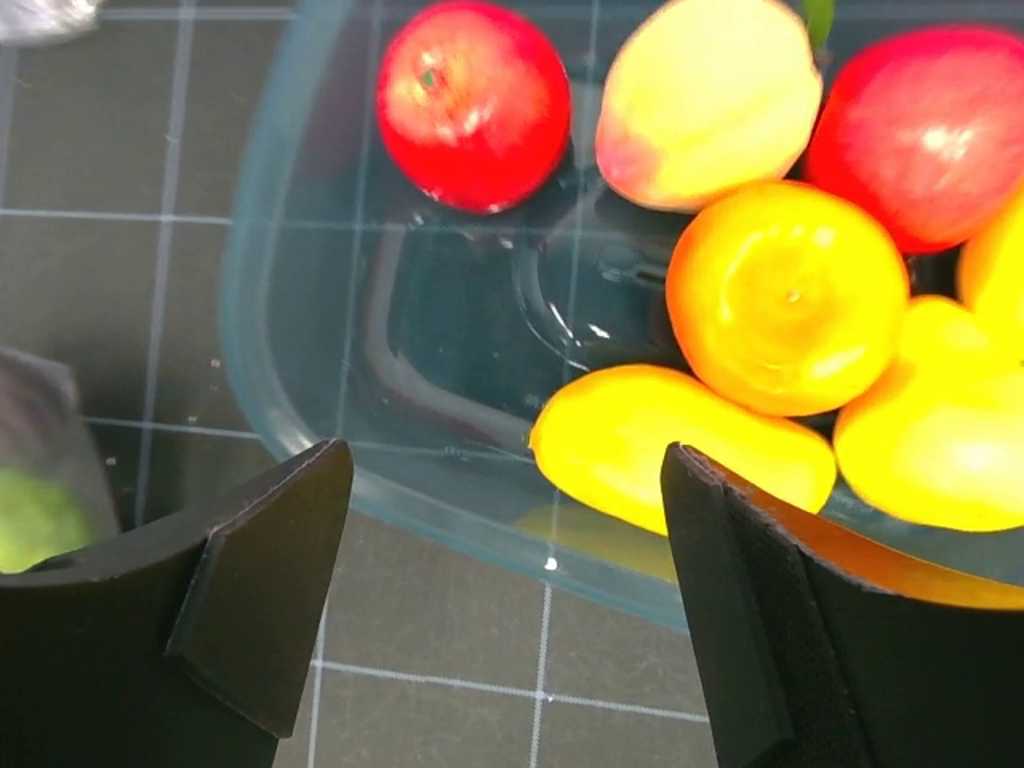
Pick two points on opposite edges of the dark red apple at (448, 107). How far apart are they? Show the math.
Actual span ≈ 7.5 cm
Edges: (378, 107), (570, 107)
Span in the image = 570 - 378 = 192 px
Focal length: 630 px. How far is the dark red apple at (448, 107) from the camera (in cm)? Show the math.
Depth = focal length × actual span / span in the image = 630 × 7.5 / 192 = 24.6 cm
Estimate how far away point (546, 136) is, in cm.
24.8
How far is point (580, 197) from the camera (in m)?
0.293
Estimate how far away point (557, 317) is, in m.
0.293
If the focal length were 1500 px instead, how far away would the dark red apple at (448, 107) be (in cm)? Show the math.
Depth = focal length × actual span / span in the image = 1500 × 7.5 / 192 = 58.6 cm
